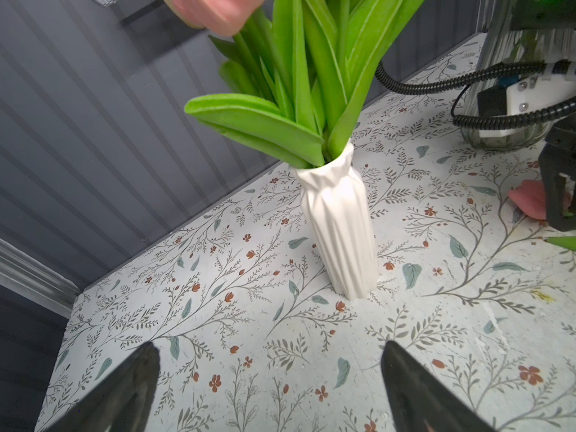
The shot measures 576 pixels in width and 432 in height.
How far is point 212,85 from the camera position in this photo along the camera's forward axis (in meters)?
0.46

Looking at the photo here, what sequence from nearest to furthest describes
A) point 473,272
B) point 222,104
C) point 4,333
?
point 222,104 < point 473,272 < point 4,333

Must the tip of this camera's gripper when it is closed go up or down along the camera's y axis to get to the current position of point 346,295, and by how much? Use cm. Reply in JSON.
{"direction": "down", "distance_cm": 3.7}

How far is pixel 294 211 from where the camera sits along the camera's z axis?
433mm

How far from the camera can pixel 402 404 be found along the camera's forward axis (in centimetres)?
8.5

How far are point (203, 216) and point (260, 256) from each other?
0.657 ft

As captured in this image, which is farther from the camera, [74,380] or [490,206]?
[74,380]

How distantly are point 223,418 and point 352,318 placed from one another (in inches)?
6.89

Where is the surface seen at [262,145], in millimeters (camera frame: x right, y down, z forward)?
(-17, -43, 158)

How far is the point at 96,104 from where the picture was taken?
0.39m

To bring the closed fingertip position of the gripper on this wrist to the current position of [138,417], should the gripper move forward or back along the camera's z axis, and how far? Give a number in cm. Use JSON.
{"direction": "back", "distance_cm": 1.7}

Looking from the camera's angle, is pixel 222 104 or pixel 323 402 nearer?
pixel 222 104

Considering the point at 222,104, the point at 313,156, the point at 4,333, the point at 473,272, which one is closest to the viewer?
the point at 222,104

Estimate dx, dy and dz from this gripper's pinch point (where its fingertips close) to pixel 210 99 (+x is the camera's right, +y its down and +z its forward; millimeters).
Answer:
(-31, -106, 24)

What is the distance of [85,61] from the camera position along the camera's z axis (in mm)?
359

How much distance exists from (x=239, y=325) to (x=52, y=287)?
47.5 centimetres

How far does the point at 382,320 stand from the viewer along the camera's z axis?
27.3 cm

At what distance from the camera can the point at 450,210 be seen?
1.095 ft

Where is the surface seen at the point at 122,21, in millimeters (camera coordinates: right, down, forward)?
(-261, -287, 358)

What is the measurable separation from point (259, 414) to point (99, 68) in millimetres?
518

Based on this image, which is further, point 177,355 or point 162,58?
point 162,58

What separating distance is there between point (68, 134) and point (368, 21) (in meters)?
0.50

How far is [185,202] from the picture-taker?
545mm

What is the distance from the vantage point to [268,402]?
0.26m

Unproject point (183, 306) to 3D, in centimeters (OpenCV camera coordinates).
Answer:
(-17.0, 13.7, 37.7)

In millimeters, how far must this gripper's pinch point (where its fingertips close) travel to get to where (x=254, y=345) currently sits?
230

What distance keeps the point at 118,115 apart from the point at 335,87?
17.22 inches
